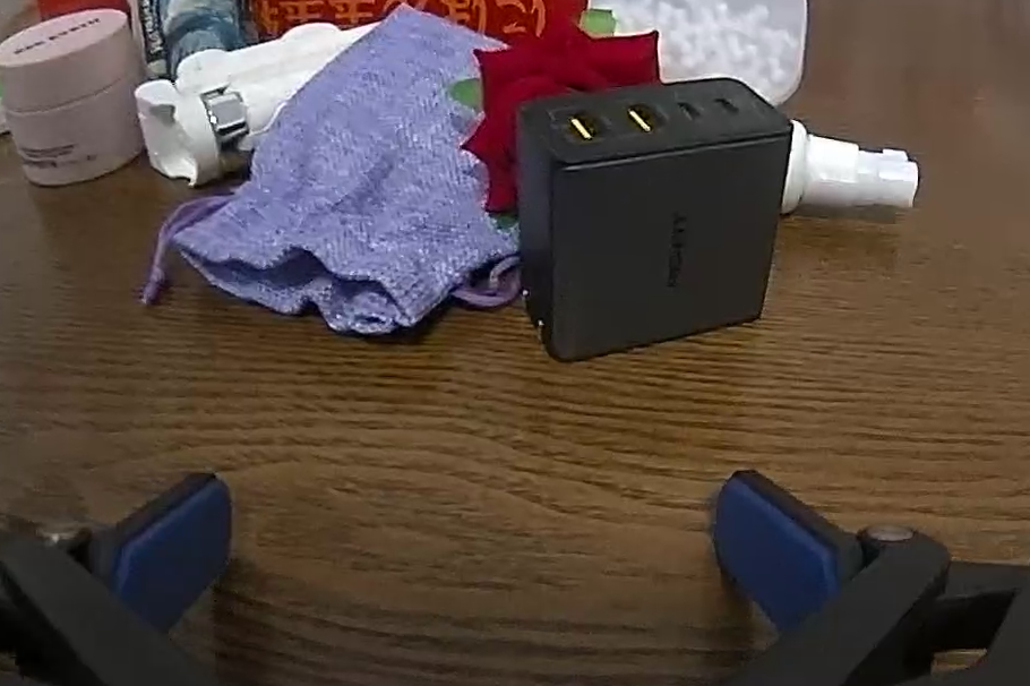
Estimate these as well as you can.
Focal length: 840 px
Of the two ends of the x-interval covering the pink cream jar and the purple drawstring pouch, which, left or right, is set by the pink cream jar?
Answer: left
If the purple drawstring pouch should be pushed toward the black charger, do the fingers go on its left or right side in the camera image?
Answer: left
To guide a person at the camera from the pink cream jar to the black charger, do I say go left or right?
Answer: right
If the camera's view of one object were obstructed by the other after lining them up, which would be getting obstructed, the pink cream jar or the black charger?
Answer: the pink cream jar
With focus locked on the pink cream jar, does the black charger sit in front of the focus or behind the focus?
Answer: in front of the focus
